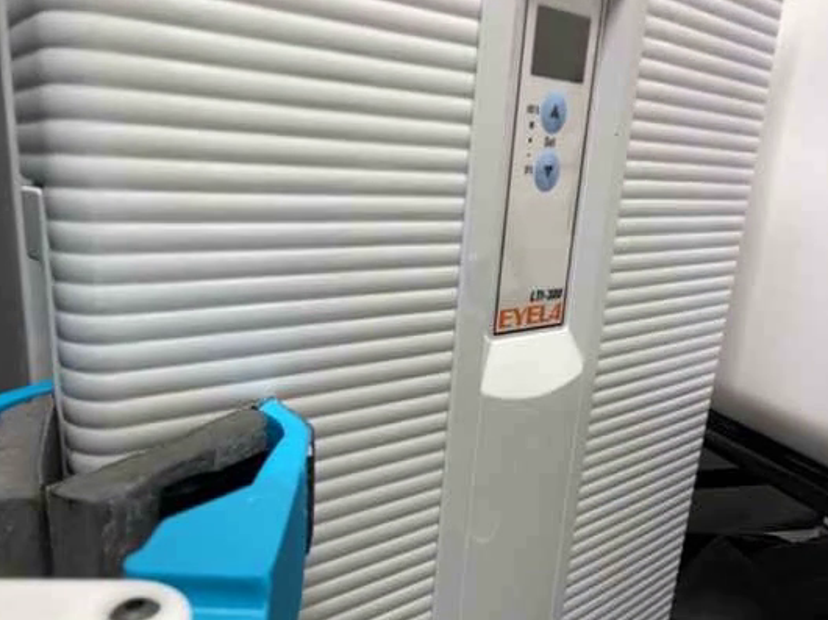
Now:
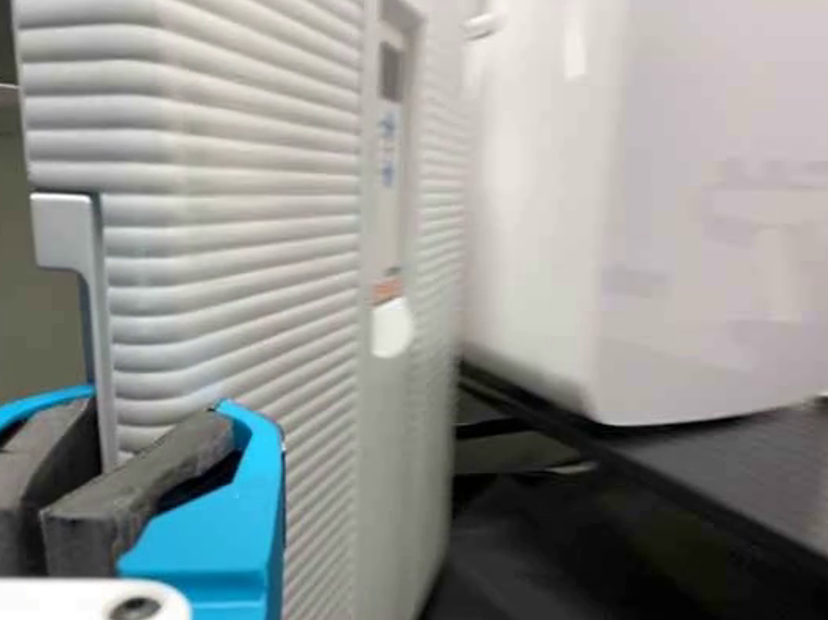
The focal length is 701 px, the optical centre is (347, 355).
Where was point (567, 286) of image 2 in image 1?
out of view
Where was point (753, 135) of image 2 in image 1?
out of view
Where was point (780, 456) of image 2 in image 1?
out of view
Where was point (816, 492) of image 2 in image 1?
out of view
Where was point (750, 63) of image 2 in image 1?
out of view
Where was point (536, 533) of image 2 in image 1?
out of view
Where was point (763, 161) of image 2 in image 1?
out of view
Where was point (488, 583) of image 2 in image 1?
out of view
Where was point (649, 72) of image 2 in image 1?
out of view
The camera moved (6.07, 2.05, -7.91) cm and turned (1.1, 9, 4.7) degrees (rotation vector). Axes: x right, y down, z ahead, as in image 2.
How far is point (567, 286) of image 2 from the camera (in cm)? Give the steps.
Match in image 1: out of view, so can't triangulate
Estimated depth ≈ 41.5 cm
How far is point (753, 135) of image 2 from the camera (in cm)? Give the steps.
Match in image 1: out of view, so can't triangulate
Estimated depth ≈ 39.0 cm
